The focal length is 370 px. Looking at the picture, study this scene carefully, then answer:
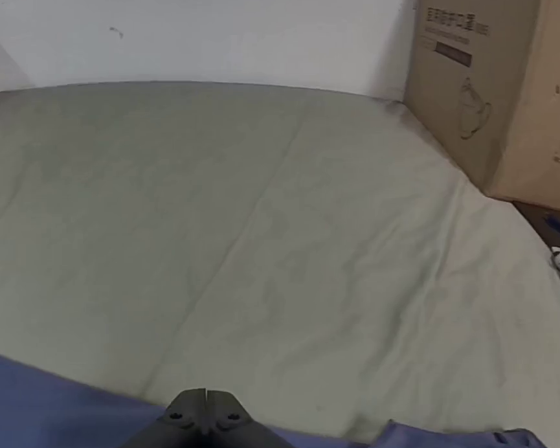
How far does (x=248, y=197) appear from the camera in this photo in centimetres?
51.5

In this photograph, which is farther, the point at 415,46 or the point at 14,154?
the point at 415,46

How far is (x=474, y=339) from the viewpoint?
34.5 cm

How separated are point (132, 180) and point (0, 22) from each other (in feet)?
3.485

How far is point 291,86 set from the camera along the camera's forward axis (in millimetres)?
1125

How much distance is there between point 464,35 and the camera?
711 millimetres

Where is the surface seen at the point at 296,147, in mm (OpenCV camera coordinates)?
(34, -142, 683)

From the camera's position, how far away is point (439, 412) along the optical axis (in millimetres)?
275

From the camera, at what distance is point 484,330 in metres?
0.357

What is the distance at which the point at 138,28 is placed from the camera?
1.000 meters

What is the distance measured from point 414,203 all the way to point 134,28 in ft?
3.208

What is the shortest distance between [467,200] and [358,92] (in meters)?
0.658

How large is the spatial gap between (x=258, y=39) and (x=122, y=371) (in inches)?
40.85

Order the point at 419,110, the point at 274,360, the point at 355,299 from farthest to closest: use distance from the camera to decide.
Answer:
1. the point at 419,110
2. the point at 355,299
3. the point at 274,360

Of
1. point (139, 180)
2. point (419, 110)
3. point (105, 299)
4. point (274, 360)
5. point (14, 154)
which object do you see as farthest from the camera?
point (419, 110)

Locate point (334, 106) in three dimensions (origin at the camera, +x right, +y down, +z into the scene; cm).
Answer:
(15.2, -30.9, 95.2)

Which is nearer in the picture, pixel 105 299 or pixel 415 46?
pixel 105 299

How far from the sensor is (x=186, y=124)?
735 millimetres

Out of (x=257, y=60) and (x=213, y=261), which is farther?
(x=257, y=60)

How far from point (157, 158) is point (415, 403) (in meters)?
0.523

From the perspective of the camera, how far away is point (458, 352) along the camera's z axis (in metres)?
0.329

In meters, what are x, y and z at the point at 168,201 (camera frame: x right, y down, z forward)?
(-0.151, -0.031, 0.484)

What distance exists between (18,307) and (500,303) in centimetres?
53.6
